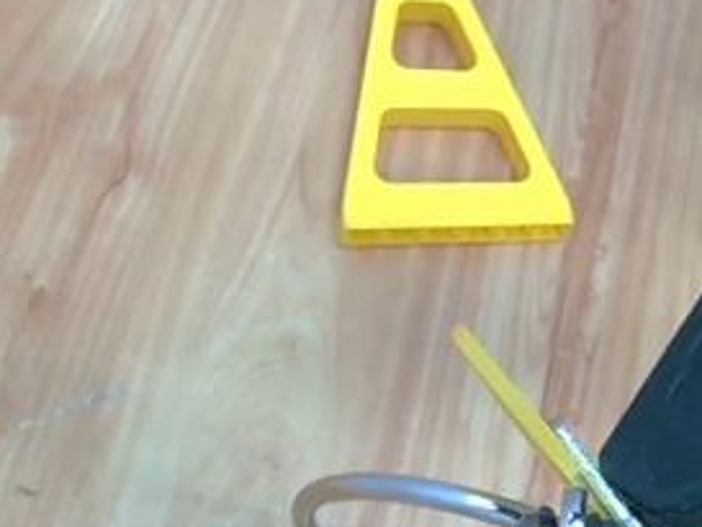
Question: How far does the camera sit from the surface at (158, 440)?
Answer: roughly 16.3 in

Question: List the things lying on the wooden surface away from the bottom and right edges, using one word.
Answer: Triangle

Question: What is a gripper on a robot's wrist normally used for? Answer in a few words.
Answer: Picking up and holding objects

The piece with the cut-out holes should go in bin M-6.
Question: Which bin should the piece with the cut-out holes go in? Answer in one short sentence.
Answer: It should go in bin M-6.

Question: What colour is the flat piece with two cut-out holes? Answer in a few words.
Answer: Bright yellow

